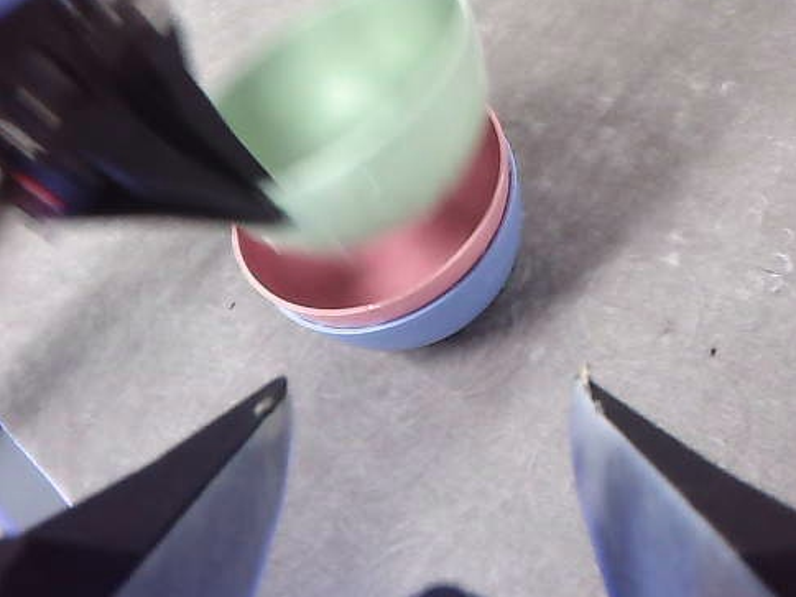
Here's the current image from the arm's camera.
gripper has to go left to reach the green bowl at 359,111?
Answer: yes
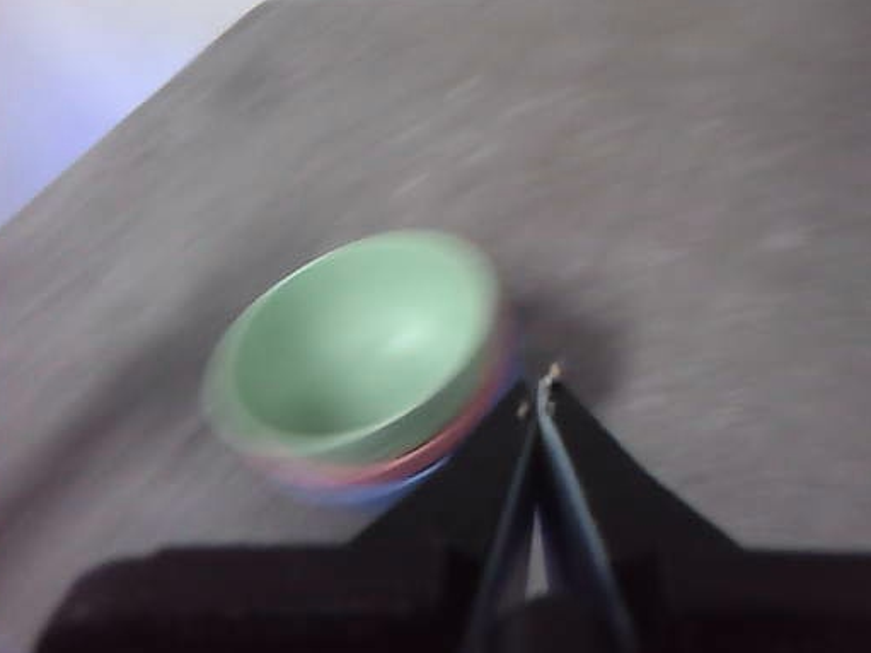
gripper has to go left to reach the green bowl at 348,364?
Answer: yes
